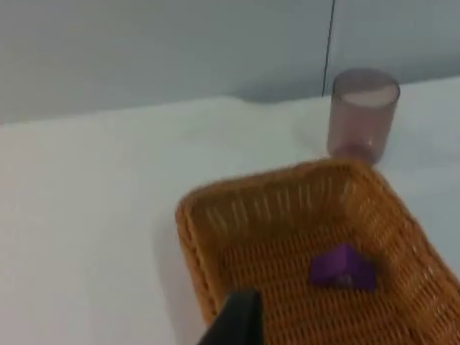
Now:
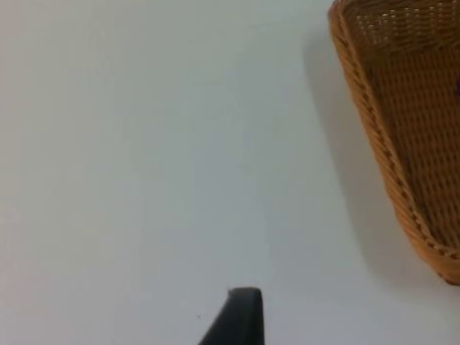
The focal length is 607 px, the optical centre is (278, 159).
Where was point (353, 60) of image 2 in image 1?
[201, 267]
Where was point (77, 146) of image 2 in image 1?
out of view
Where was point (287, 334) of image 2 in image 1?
out of view
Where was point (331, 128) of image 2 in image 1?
[185, 334]
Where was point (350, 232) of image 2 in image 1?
out of view
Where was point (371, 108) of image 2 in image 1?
hidden
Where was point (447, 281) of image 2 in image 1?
out of view
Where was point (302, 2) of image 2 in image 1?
[154, 183]
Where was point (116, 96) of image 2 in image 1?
out of view
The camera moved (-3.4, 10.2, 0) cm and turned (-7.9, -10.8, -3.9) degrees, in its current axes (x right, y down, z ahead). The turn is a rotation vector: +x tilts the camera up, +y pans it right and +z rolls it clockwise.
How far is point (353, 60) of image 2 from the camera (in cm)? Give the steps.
Same point in image 1: (201, 267)
Lens distortion: small
With the camera's turn undone = (201, 267) rotated by (7.9, 10.8, 3.9) degrees = (312, 180)
Disparity in y = 180 − 60 = 120 px
Pixels from centre = 180 − 159 = 21 px
Depth = (focal length × move down − pixels from centre × move ahead) ÷ disparity = (607 × 10.2 − 21 × 0) ÷ 120 = (6191.4 − 0) ÷ 120 = 6191.4 ÷ 120 = 51.6 cm
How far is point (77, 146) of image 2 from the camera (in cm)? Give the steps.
Same point in image 1: out of view, so can't triangulate
Estimated depth ≈ 54.9 cm
